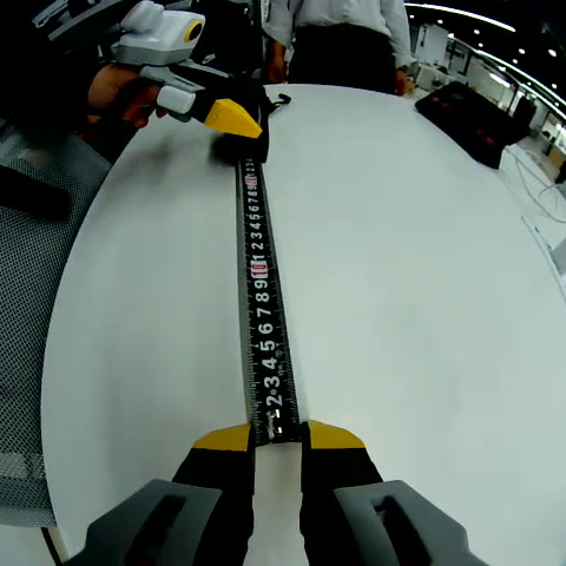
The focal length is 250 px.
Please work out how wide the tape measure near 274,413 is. 2.4 cm
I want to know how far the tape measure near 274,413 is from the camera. 10.7 cm
